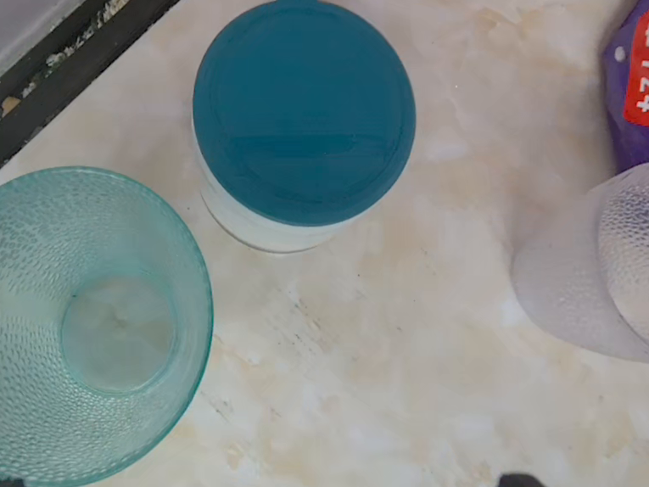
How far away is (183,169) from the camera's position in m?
0.274

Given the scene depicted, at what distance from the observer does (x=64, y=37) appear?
1.042ft

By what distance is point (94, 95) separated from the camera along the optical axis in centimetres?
26.8

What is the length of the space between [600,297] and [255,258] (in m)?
0.144

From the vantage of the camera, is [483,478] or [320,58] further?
[483,478]

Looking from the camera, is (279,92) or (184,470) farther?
(184,470)

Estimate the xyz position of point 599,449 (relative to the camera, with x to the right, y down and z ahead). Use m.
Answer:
(0.128, 0.090, 0.300)

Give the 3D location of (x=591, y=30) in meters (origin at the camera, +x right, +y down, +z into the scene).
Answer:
(0.152, -0.117, 0.342)

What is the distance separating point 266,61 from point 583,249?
0.448ft

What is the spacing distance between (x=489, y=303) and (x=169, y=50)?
202mm

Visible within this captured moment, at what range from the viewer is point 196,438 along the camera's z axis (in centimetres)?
25.8

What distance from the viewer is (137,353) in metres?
0.257

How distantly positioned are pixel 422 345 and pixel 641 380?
113 mm

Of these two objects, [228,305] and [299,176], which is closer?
[299,176]

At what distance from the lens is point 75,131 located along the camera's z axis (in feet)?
0.868

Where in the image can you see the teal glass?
(51, 322)

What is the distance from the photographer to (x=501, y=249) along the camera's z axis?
0.306 meters

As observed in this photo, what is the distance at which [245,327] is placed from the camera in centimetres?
27.0
